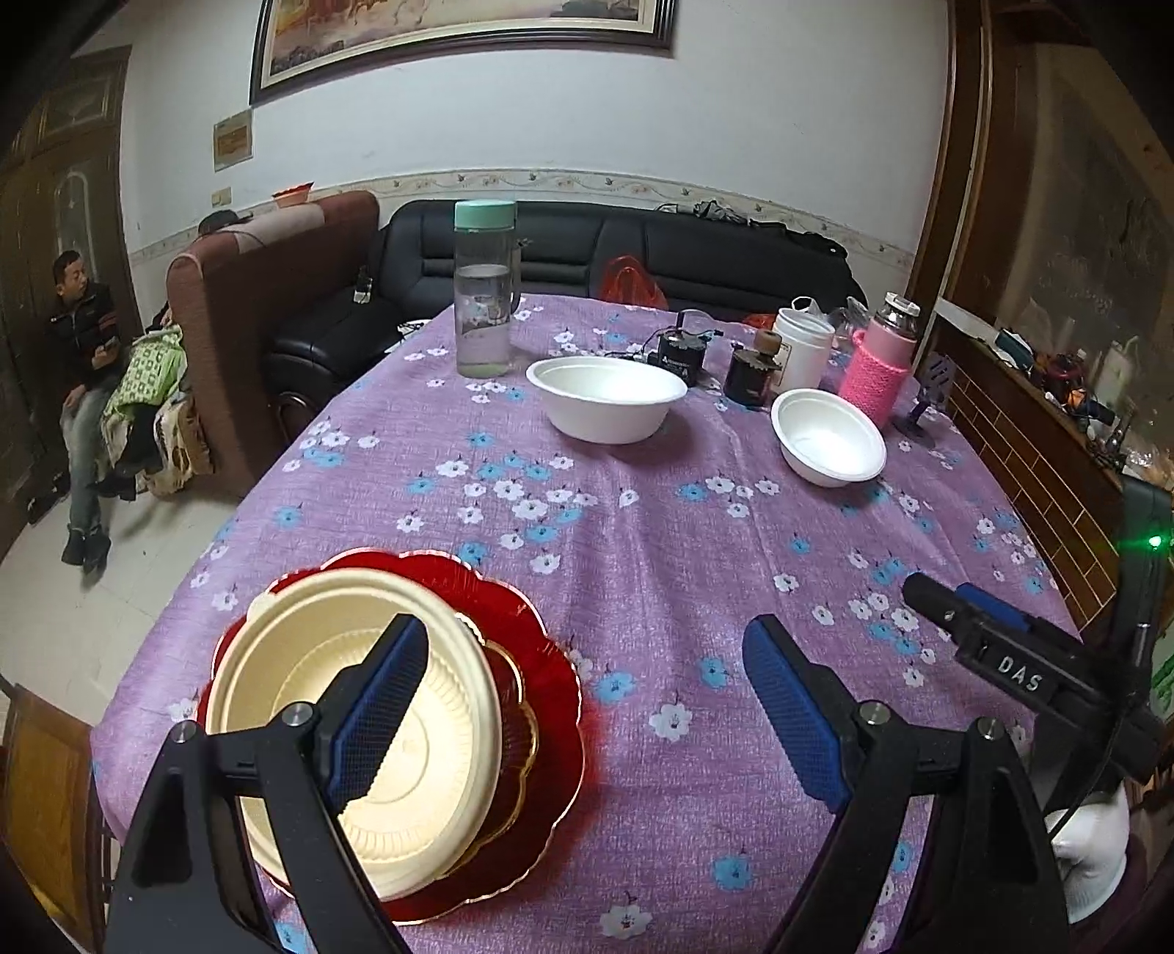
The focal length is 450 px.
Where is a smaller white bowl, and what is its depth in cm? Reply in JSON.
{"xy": [829, 439], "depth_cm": 44.8}
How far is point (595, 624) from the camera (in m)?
0.279
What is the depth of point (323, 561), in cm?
28.7
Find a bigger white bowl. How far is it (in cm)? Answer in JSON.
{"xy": [609, 412], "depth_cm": 36.6}
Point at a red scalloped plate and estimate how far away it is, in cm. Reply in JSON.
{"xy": [503, 614], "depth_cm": 23.4}
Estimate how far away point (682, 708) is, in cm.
23.6
